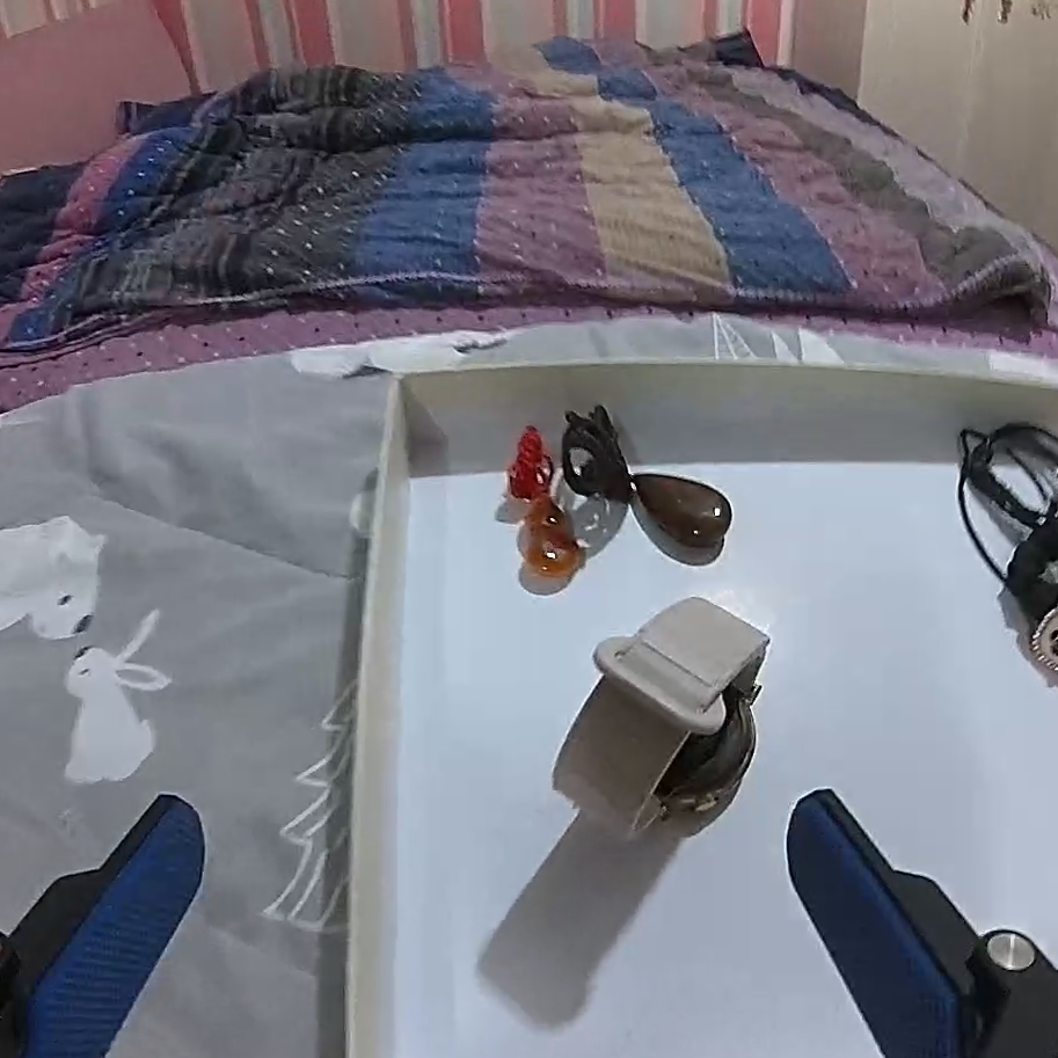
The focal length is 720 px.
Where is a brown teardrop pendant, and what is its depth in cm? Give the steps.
Location: (687, 509)
Endpoints: (636, 498), (729, 525)
Size in the image = √((729 − 636)² + (525 − 498)²) = 97 px
True size ≈ 3.3 cm
Distance = focal length × true size / size in the image = 720 × 3.3 / 97 = 24.5 cm
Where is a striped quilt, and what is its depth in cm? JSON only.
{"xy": [578, 169], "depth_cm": 101.5}
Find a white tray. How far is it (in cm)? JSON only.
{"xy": [552, 979], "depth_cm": 15.7}
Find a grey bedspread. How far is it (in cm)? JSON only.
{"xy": [198, 503], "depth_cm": 26.1}
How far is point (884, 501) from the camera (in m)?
0.246
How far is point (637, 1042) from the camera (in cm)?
14.5
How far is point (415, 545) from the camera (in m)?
0.242
